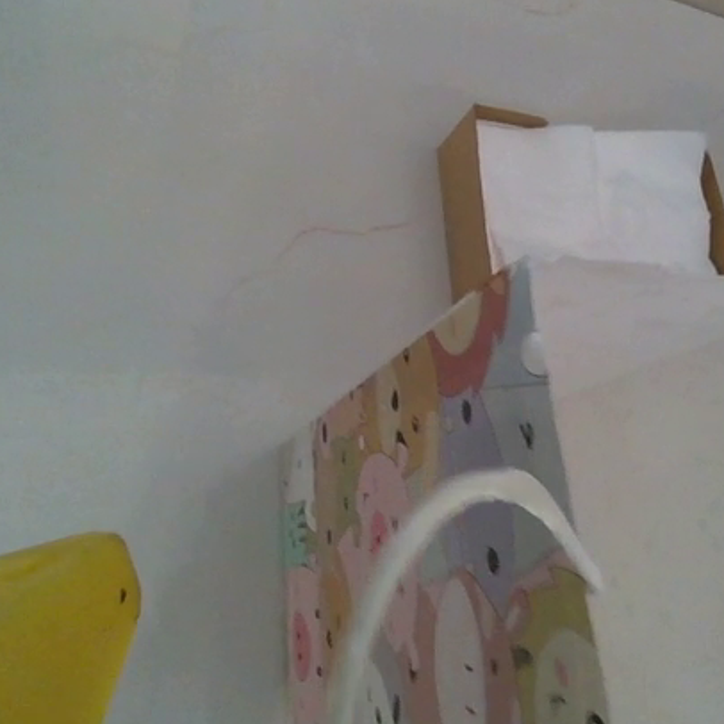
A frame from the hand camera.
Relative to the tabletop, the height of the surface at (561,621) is 0.260 m.
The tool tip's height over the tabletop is 0.300 m.
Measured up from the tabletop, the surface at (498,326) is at 0.253 m.
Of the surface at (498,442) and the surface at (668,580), the surface at (498,442) is higher.
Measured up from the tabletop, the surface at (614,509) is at 0.146 m.
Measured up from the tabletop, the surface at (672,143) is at 0.060 m.
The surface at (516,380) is 0.259 m above the tabletop.
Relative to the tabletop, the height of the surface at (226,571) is 0.000 m.
